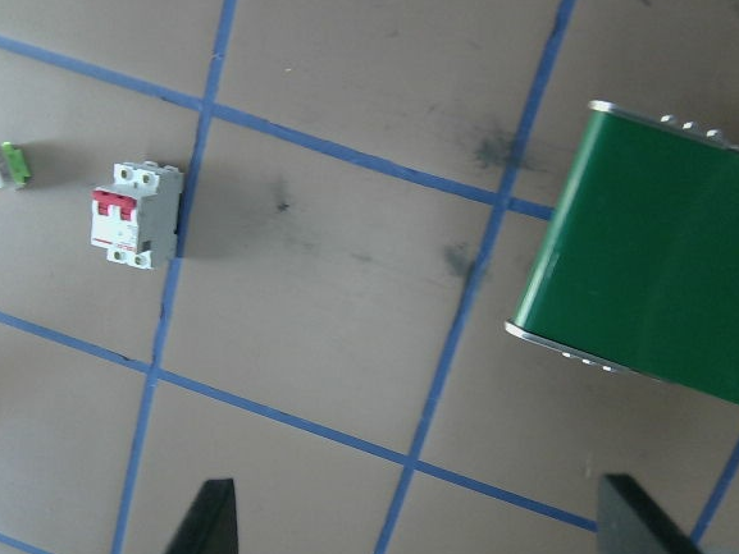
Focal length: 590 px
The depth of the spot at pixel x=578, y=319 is 39.3cm.
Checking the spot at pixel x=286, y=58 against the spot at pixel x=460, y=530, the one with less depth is the spot at pixel x=286, y=58.
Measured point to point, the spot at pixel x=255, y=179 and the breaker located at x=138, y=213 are 9.5cm apart.
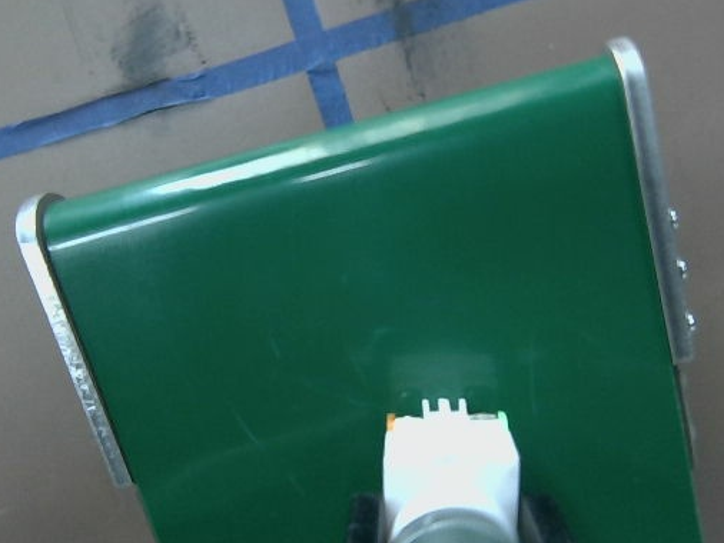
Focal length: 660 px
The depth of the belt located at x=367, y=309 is 17.1cm.
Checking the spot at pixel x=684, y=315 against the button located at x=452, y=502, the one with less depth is the button located at x=452, y=502.
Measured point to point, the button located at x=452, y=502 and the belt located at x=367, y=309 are 5.5cm apart.
